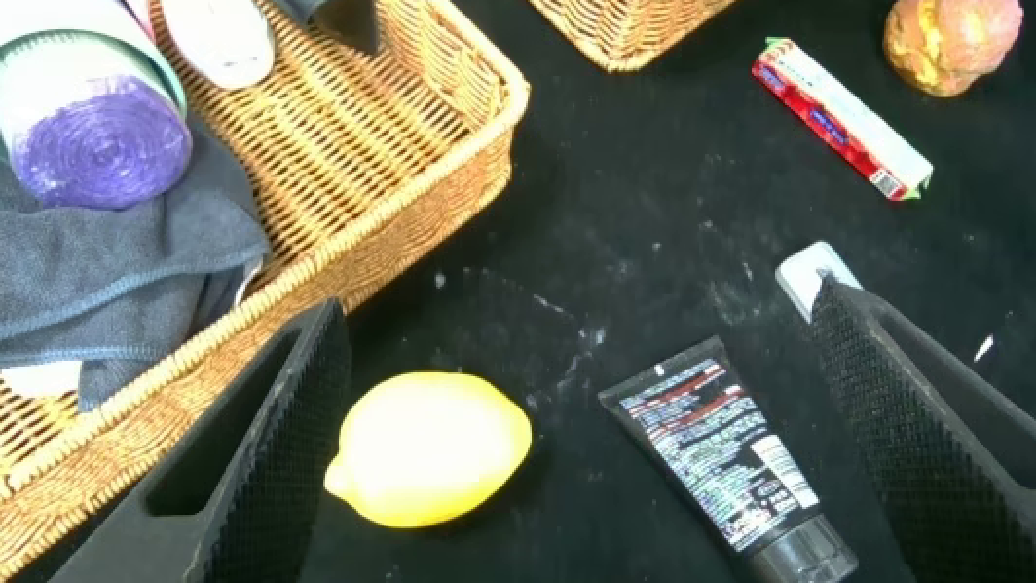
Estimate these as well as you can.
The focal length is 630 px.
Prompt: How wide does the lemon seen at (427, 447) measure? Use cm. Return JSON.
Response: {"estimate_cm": 6.7}

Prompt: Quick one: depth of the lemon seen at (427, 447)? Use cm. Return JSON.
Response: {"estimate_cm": 25.5}

